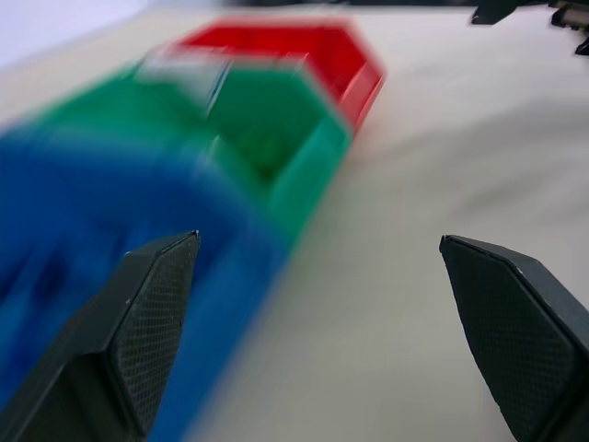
I need to know: is the surface at x=131, y=76 over 0.44 meters from the camera? Answer: No
Quick one: depth of the surface at x=388, y=162 (m)? A rough figure will do. Answer: The camera is separated from the surface at x=388, y=162 by 0.28 meters.
From this vantage point, how far off is the surface at x=127, y=90 (m)? A rough figure will do. Answer: Relative to the camera, the surface at x=127, y=90 sits at a depth of 0.25 meters.
Checking: how far is the surface at x=312, y=193 from my camera right now (m)? A rough figure will do. Answer: The range from the camera to the surface at x=312, y=193 is 0.21 meters.
What's the depth to the surface at x=515, y=304 (m)? A rough figure will do. Answer: The z-distance from the camera to the surface at x=515, y=304 is 0.07 meters.
What is the distance between the surface at x=131, y=76 and the surface at x=312, y=193, measured point to point (m)? A rough figure will do. Answer: The surface at x=312, y=193 lies at a distance from the surface at x=131, y=76 of about 0.16 meters.
